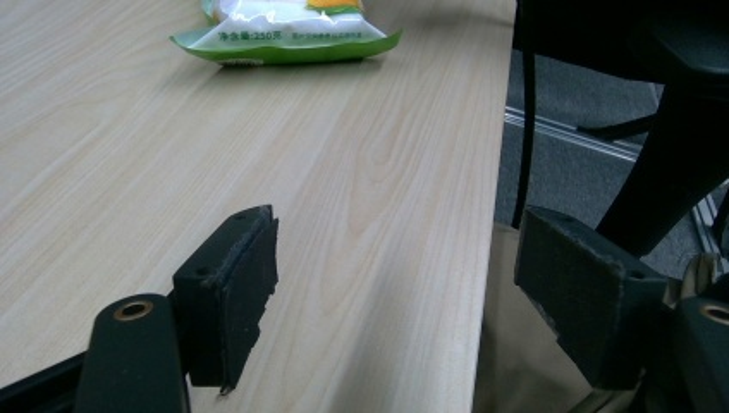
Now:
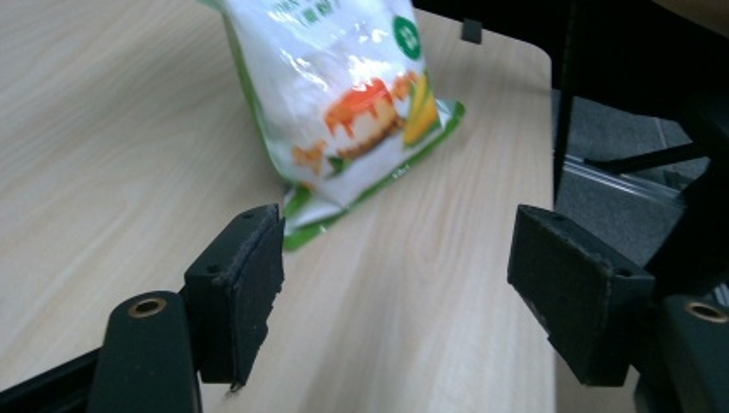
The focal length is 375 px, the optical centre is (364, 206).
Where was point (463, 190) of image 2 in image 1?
[419, 108]
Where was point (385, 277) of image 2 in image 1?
[339, 177]
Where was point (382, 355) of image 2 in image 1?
[332, 236]
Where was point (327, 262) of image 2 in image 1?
[285, 165]
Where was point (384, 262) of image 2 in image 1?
[338, 165]
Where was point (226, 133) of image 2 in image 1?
[194, 63]
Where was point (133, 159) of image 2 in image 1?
[106, 85]
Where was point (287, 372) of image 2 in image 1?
hidden
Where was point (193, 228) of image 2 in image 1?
[161, 138]
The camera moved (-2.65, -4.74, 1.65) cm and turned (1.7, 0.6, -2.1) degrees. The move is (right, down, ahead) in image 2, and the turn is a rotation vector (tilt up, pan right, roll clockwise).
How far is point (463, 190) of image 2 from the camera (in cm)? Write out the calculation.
Same point in image 1: (419, 108)
Lens distortion: small
With the camera's turn undone = (419, 108) rotated by (-1.7, -0.6, 2.1) degrees = (418, 122)
Parallax in y = 122 - 190 = -68 px
Pixels from centre = 122 - 206 = -84 px
Depth = (focal length × move down - pixels from centre × move ahead) / parallax = (375 × (-4.74) - (-84) × 1.65) / (-68) = (-1777.5 - (-138.6)) / (-68) = -1638.9 / (-68) = 24.1 cm
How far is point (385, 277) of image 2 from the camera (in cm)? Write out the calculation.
Same point in image 1: (339, 177)
Lens distortion: small
With the camera's turn undone = (339, 177) rotated by (-1.7, -0.6, 2.1) degrees = (336, 187)
Parallax in y = 187 - 277 = -90 px
Pixels from centre = 187 - 206 = -19 px
Depth = (focal length × move down - pixels from centre × move ahead) / parallax = (375 × (-4.74) - (-19) × 1.65) / (-90) = (-1777.5 - (-31.35)) / (-90) = -1746.15 / (-90) = 19.4 cm
